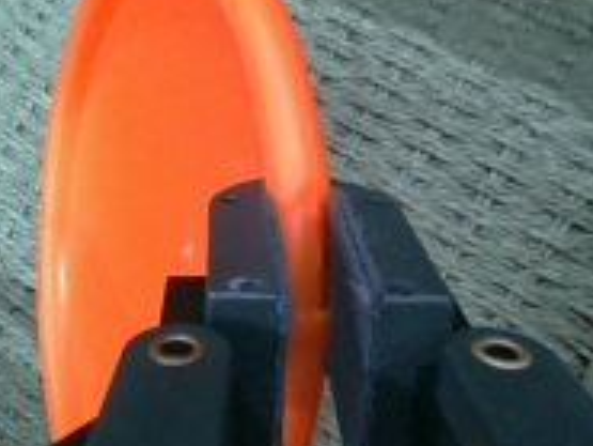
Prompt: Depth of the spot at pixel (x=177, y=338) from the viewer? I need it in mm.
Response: 72

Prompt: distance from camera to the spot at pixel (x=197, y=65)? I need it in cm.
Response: 17.9

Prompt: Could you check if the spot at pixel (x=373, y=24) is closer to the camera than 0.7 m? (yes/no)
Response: Yes.

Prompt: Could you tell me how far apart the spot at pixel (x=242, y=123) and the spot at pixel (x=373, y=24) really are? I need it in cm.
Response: 13.2

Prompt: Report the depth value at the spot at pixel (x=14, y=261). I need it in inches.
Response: 10.5

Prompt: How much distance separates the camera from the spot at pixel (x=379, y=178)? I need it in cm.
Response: 26.4

